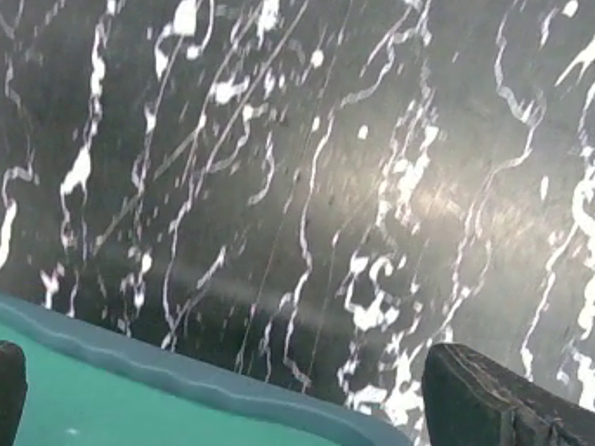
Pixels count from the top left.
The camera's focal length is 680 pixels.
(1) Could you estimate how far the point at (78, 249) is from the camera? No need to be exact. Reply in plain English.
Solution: The camera is separated from the point at (78, 249) by 0.41 m.
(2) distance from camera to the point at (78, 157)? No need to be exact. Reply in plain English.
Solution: The range from the camera to the point at (78, 157) is 0.41 m.
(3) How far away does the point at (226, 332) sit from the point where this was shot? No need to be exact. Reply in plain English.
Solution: Relative to the camera, the point at (226, 332) sits at a depth of 0.40 m.
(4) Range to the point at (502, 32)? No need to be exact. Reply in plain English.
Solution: The point at (502, 32) lies at roughly 0.38 m from the camera.
